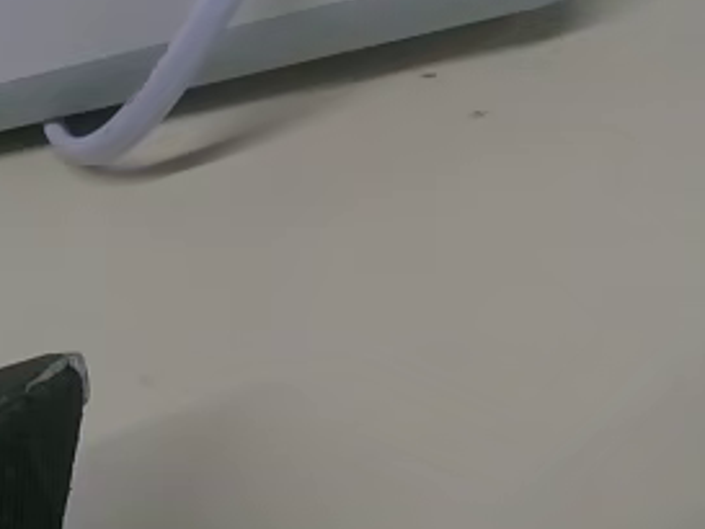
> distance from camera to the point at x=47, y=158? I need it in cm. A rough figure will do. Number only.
17
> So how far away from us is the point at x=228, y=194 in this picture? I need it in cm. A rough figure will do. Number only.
15
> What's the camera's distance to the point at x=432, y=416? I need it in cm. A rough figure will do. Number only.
11
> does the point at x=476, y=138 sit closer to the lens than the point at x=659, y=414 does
no
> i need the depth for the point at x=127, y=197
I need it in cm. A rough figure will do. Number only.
16
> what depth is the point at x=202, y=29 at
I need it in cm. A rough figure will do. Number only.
14
